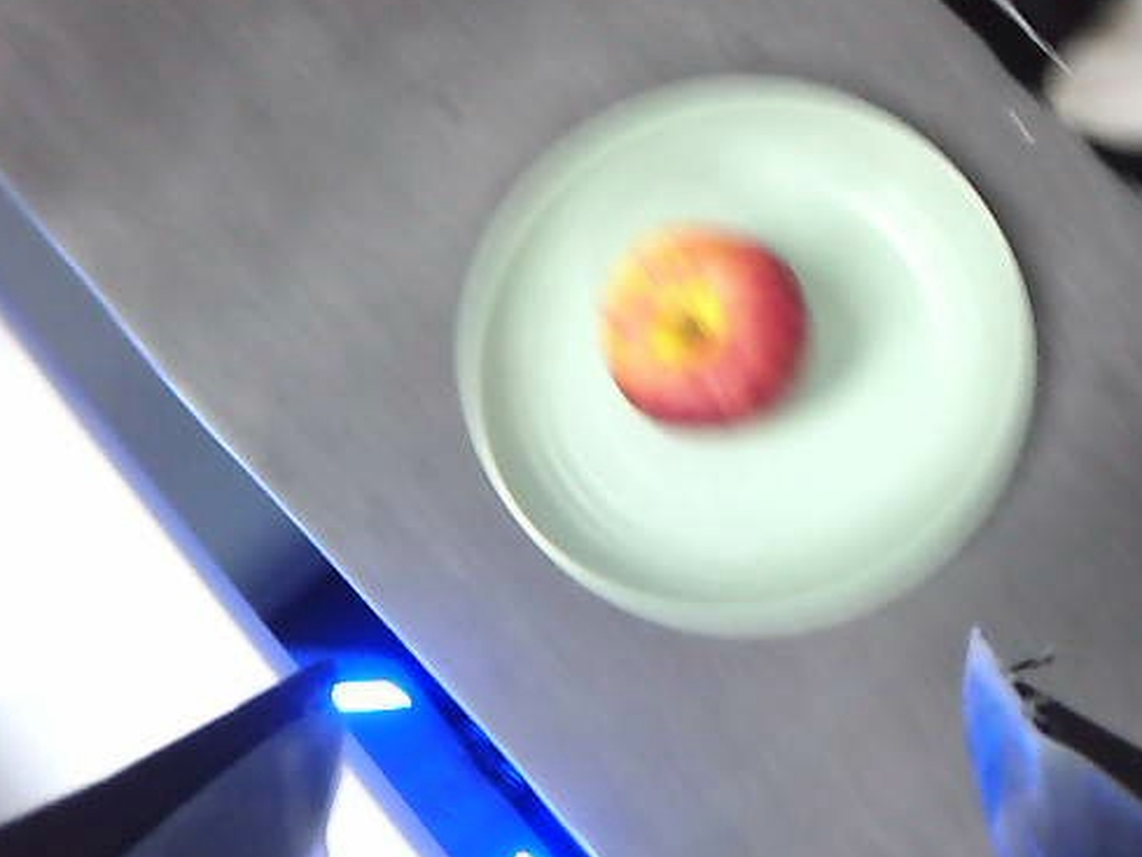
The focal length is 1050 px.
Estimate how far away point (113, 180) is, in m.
0.419
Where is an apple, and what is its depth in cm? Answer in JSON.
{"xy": [704, 309], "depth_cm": 32.9}
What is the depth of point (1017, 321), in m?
0.370
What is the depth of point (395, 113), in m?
0.413
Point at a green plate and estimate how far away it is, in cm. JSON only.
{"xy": [792, 519], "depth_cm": 38.4}
